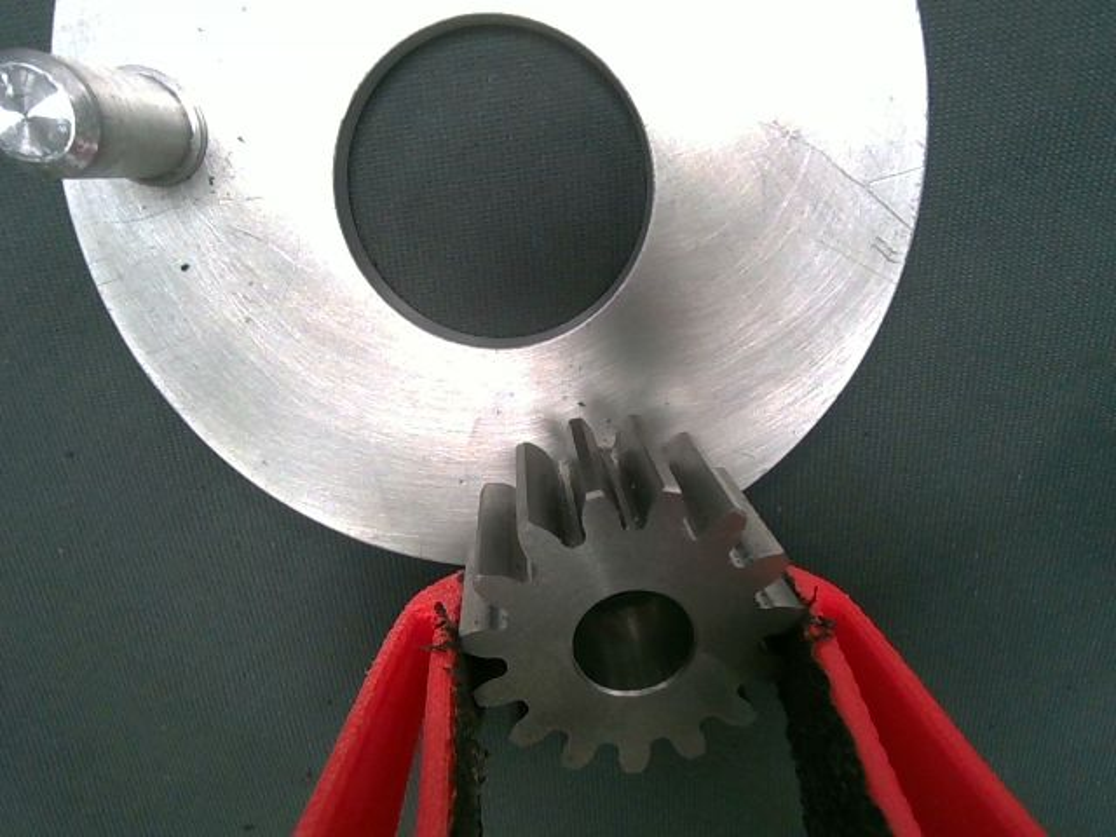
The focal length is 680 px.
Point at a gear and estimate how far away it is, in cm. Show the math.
Pixel: (598, 541)
Endpoints: (467, 580), (802, 610)
Size in the image = sqrt((802 - 467)^2 + (610 - 580)^2) = 336 px
Real size ≈ 4.0 cm
Distance = focal length * real size / size in the image = 680 * 4.0 / 336 = 8.1 cm
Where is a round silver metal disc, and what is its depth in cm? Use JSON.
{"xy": [780, 108], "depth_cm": 10.3}
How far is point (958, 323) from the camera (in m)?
0.122
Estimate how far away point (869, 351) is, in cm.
12.3
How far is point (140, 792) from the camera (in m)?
0.157
